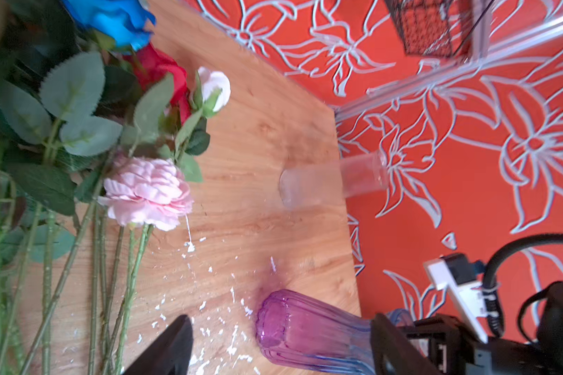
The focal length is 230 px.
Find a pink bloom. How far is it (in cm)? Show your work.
Position in the image: (148, 192)
Opposite edges: (142, 223), (150, 158)
Span in pixels = √((150 - 142)² + (223 - 158)²) = 65 px
Real span ≈ 5.3 cm
Depth = focal length × real span / span in pixels = 230 × 5.3 / 65 = 18.8 cm
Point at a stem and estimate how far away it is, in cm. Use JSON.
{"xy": [30, 234], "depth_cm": 19.2}
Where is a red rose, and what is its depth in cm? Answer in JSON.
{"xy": [157, 63], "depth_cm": 21.9}
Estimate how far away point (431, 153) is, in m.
0.680
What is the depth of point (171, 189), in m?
0.207
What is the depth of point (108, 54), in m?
0.197
